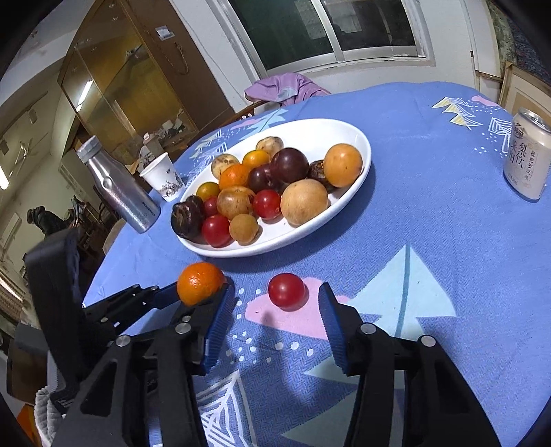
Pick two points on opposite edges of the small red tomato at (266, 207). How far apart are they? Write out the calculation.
Real size ≈ 2.9 cm
Edge pixels: (266, 189), (266, 219)
Size in pixels = 219 − 189 = 30 px
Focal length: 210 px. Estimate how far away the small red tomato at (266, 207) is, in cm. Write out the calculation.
Depth = focal length × real size / size in pixels = 210 × 2.9 / 30 = 20.3 cm
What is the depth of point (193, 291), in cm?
16.0
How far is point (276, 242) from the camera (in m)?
0.157
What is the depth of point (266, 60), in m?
1.082
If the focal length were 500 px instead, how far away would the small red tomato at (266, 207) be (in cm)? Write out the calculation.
Depth = focal length × real size / size in pixels = 500 × 2.9 / 30 = 48.3 cm
